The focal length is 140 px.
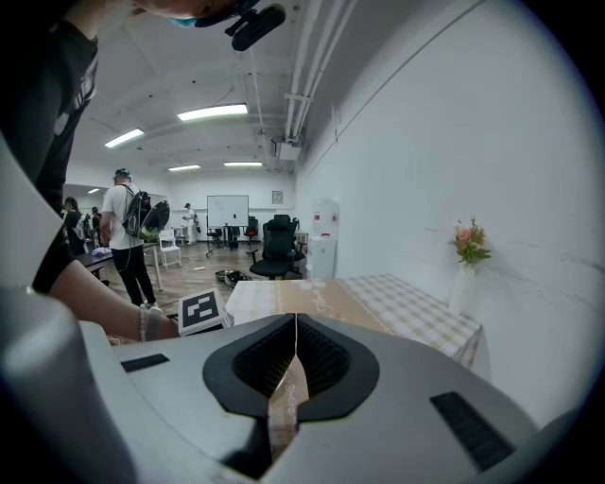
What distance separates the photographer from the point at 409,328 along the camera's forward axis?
34.4 centimetres

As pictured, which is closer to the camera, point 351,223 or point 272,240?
point 351,223

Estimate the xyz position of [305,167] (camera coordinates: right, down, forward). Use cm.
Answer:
(12.1, -183.5, 331.6)

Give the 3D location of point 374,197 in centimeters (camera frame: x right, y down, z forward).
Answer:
(56.4, -33.7, 98.9)

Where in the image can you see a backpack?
(129, 226)

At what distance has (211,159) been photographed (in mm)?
3743

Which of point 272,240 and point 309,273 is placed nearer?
point 309,273

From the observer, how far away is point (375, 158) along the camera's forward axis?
0.932 metres

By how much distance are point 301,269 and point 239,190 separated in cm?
358.8

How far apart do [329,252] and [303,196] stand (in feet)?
7.419

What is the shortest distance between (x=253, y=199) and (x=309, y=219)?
2.550 metres

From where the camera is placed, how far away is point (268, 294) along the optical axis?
0.589m

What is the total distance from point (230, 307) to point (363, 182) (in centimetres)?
128.2

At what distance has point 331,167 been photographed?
1.820 metres

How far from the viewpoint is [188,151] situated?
327.3 centimetres

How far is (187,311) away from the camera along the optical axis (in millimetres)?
165

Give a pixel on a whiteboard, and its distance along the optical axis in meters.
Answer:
[228,210], 3.551 meters

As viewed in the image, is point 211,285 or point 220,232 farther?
point 220,232

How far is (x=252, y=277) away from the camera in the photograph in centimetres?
245.5
